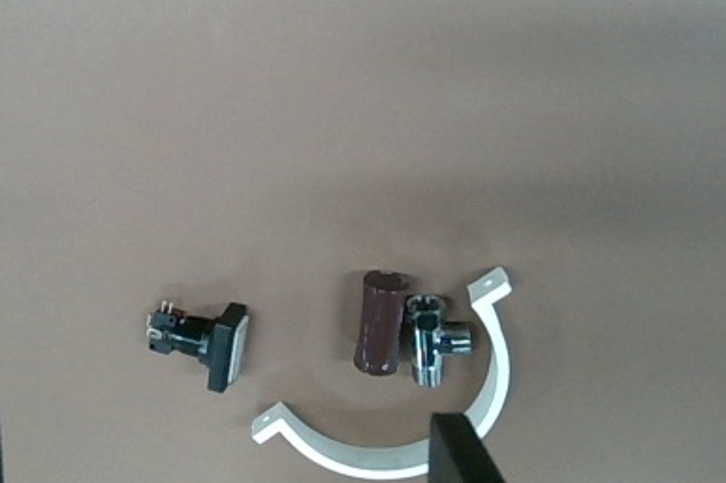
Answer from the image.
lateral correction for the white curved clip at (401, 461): Right
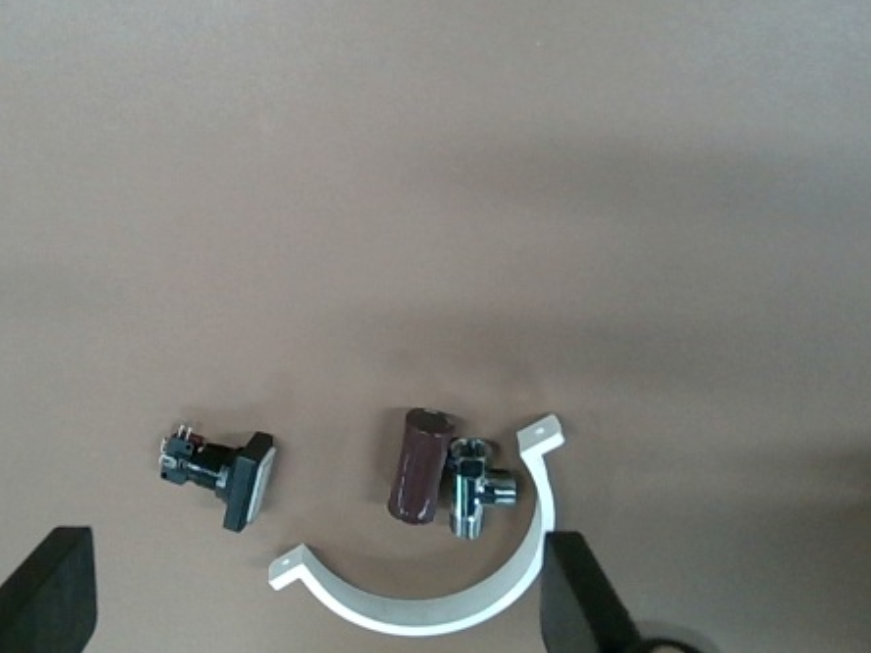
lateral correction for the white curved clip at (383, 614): Right
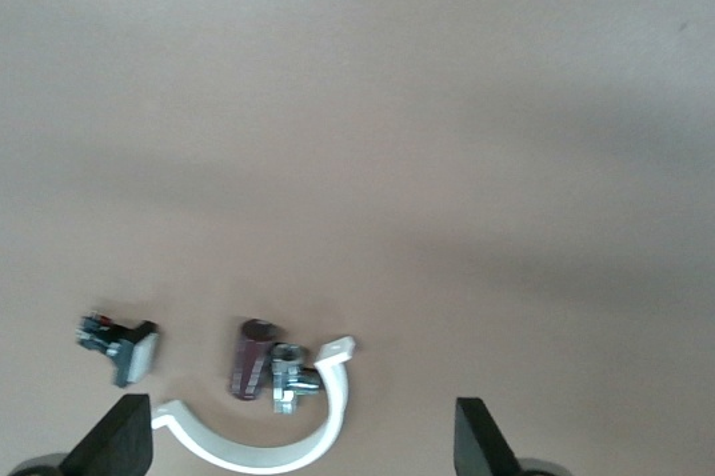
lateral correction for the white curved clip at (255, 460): Left
